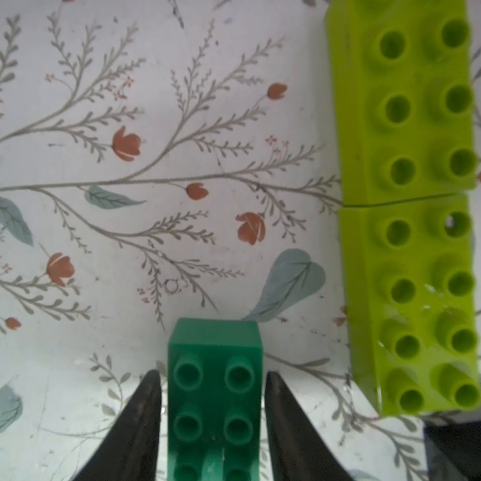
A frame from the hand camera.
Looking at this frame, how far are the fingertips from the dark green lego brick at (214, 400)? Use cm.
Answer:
1.3cm
